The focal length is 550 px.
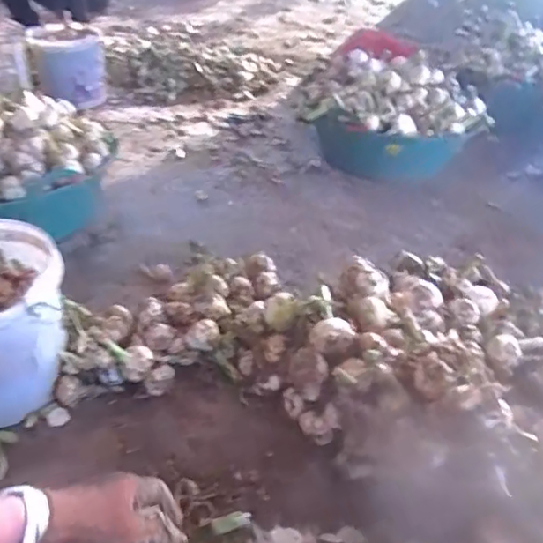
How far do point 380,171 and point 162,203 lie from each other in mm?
600

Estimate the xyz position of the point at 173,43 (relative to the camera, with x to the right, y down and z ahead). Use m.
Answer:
(-0.402, -0.932, 2.250)

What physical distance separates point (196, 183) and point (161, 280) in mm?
451

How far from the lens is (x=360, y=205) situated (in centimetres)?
143.2

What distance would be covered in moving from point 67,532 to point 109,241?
0.93 m

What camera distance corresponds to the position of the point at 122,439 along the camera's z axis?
865 millimetres

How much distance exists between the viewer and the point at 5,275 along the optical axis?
0.88m

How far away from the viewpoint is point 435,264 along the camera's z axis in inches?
43.75

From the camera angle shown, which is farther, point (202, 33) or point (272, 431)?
point (202, 33)

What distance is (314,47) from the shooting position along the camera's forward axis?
2505 millimetres

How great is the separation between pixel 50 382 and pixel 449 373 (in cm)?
61.2

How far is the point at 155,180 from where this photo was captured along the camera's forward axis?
1518mm

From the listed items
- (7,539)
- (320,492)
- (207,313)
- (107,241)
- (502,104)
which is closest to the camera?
(7,539)

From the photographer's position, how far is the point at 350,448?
0.79 meters

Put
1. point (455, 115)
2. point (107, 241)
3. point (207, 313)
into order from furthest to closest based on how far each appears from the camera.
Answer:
point (455, 115) > point (107, 241) > point (207, 313)

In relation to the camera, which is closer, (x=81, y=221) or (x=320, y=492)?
(x=320, y=492)

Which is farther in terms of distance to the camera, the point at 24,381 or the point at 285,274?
the point at 285,274

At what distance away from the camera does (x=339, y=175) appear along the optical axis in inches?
62.03

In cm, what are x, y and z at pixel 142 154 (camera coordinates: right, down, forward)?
(-38.6, -34.9, 164.5)

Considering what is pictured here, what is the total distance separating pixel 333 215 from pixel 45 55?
1082 mm

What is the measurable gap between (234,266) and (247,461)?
1.379 ft

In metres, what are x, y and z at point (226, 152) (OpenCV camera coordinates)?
(-0.133, -0.354, 1.644)

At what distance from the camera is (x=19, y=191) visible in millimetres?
1075
